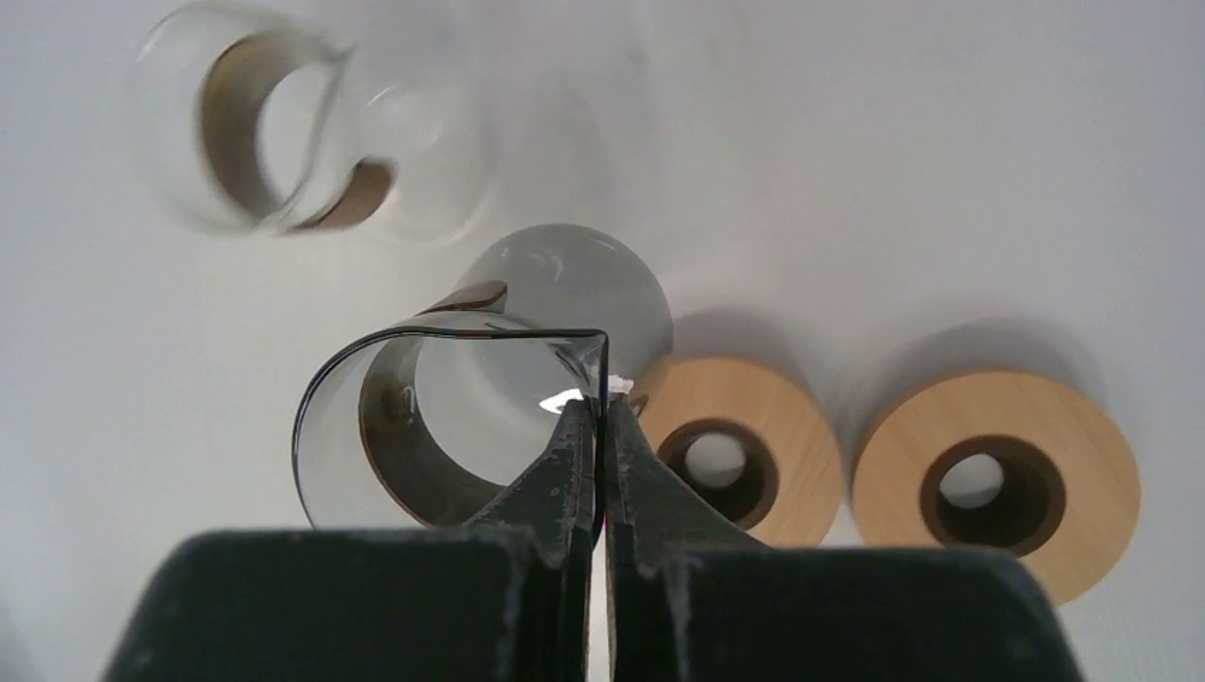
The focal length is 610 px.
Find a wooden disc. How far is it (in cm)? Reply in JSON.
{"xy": [1060, 515], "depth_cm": 27.5}
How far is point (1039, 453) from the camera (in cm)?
27.2
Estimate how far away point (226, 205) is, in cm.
22.3
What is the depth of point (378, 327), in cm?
34.7
